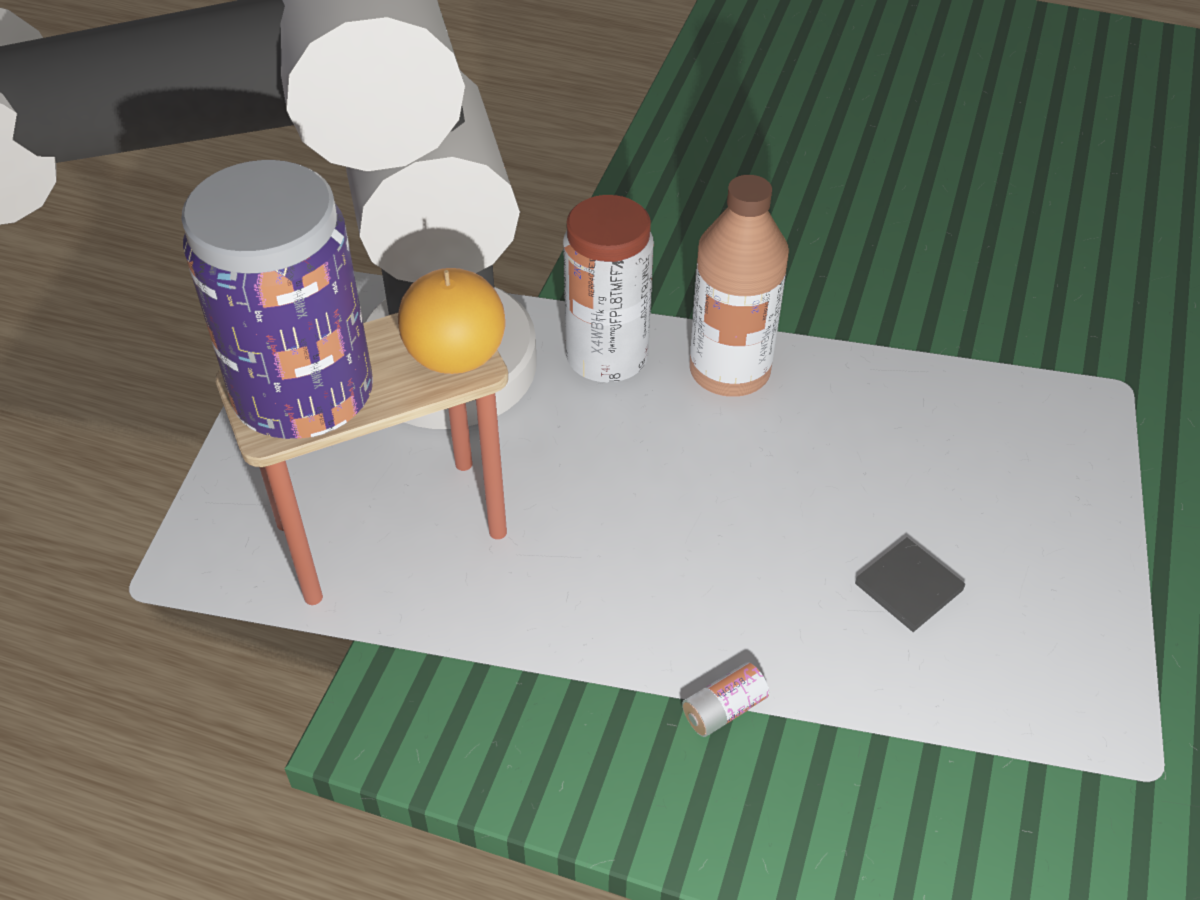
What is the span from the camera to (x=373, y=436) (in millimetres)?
998

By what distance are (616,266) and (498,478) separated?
17.8 centimetres

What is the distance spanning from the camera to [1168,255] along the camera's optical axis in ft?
3.724

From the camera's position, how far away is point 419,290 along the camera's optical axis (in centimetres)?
78.7

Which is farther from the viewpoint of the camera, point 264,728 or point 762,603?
point 264,728

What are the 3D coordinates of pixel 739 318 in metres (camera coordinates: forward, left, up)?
(0.962, -0.102, 0.096)

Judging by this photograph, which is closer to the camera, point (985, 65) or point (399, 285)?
point (399, 285)

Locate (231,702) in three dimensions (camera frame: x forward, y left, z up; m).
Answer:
(1.621, 0.452, -0.310)

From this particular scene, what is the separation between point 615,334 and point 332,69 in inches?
12.24

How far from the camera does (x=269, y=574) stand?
91.6 cm

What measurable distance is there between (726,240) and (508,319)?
19.6cm

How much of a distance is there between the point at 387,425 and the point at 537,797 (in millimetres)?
245

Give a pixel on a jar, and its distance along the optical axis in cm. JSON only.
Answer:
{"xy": [279, 297], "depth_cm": 69.5}

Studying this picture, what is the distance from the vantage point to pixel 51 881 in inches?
58.03

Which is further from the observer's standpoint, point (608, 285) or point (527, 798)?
point (608, 285)

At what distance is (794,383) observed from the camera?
103.5 centimetres

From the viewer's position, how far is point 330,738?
834 mm

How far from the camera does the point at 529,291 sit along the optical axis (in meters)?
2.102
